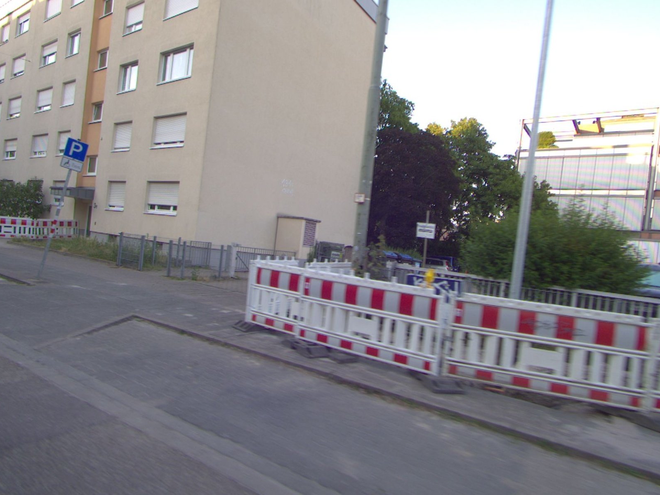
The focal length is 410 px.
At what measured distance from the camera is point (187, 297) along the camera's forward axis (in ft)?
30.5

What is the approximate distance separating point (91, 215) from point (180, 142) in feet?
24.3

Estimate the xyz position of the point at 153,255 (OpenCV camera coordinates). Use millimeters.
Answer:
(-6372, 305, 14869)

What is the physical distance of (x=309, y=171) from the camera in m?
21.3

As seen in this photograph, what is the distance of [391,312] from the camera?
5046 millimetres

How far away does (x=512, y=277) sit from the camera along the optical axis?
8.38 m

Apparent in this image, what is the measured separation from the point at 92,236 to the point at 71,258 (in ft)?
21.8

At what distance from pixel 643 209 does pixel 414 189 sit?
26.0 metres

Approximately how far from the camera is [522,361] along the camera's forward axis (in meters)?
7.03

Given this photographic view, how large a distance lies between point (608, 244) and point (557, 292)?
133cm

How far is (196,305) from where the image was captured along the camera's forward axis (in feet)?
27.9

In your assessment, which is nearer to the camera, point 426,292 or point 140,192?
point 426,292

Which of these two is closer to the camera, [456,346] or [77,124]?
[456,346]

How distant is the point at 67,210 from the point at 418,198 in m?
20.3

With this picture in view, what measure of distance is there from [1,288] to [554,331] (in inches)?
387

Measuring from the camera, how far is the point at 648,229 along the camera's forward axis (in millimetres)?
36451

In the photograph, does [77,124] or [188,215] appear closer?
[188,215]

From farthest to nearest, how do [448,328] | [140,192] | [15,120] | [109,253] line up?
[15,120] > [140,192] > [109,253] > [448,328]

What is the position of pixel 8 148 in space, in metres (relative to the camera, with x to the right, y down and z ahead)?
(-22.63, -6.68, 29.43)

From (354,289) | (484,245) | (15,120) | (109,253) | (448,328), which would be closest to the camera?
(354,289)

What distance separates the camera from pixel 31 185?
77.6 ft

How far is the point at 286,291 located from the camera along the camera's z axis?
6.18m

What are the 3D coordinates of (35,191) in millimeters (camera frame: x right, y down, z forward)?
(-16642, -3042, 23543)
